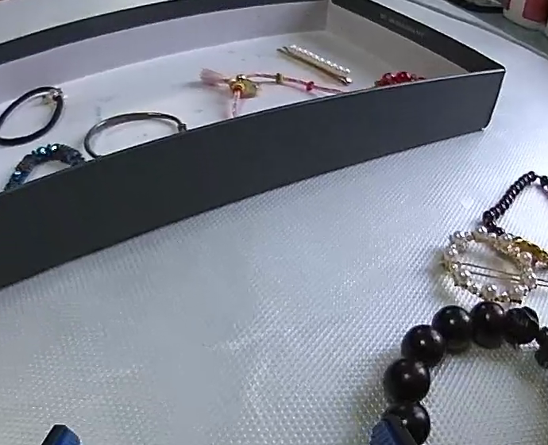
Operator: What's the range from the camera to the point at (91, 439)?
A. 123mm B. 68mm
Robot: A
Operator: i need the depth for the point at (23, 130)
A. 138mm B. 78mm C. 243mm
Robot: C
Operator: depth of the point at (356, 418)
A. 583mm B. 280mm C. 135mm D. 1214mm
Robot: C
Operator: For the point at (427, 86) and the point at (237, 128), which is farther from the camera?
A. the point at (427, 86) B. the point at (237, 128)
Robot: A
Operator: Tell me the distance between the point at (237, 128) and the point at (427, 86).
A. 101mm B. 72mm
Robot: A
